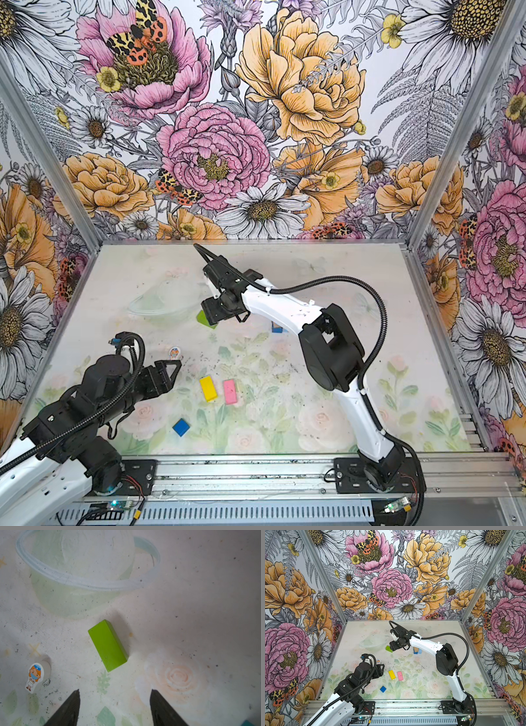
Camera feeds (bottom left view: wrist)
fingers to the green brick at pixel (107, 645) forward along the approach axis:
6.2 centimeters
